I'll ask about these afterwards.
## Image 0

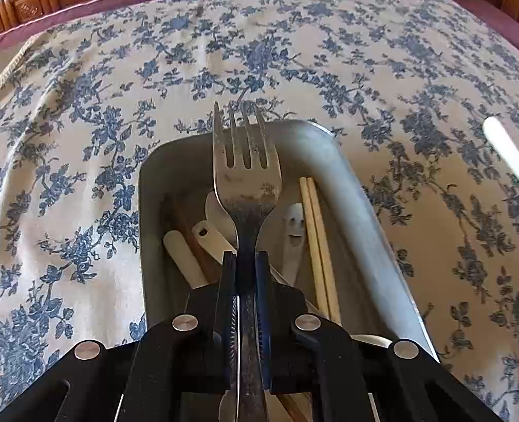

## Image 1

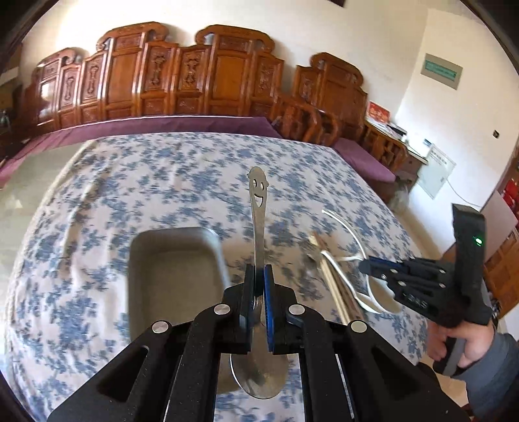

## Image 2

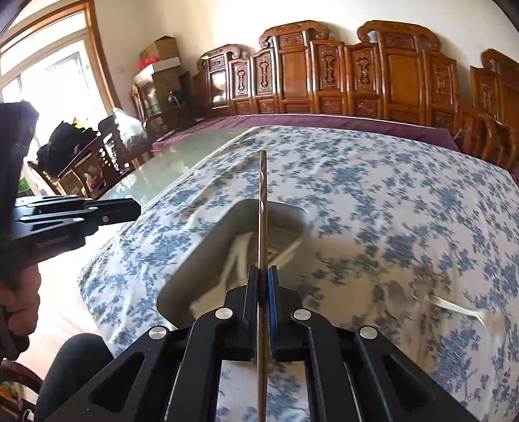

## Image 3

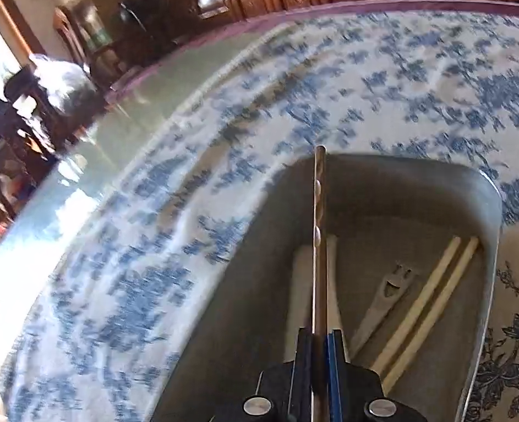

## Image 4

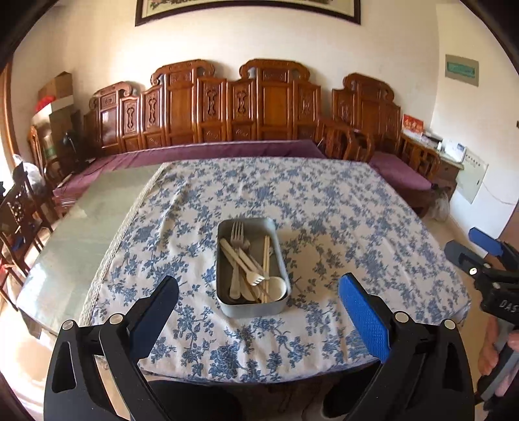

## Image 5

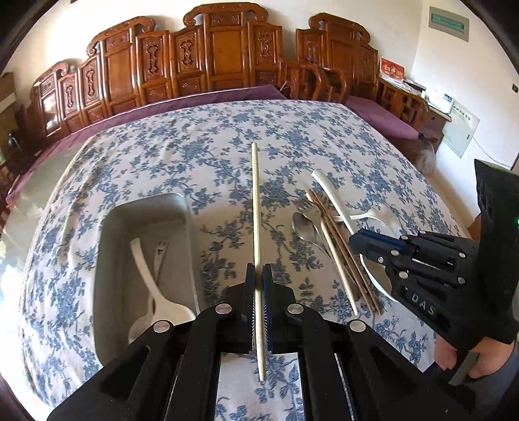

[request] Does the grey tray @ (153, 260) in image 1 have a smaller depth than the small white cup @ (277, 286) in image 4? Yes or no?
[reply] Yes.
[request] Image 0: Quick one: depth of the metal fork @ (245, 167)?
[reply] 148 mm.
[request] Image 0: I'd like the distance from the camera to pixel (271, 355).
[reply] 76 mm.
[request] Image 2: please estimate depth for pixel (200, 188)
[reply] 500 mm.
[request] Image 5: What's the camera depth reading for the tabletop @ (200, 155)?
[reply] 381 mm.
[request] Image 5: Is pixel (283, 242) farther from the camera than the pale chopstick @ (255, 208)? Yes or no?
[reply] Yes.
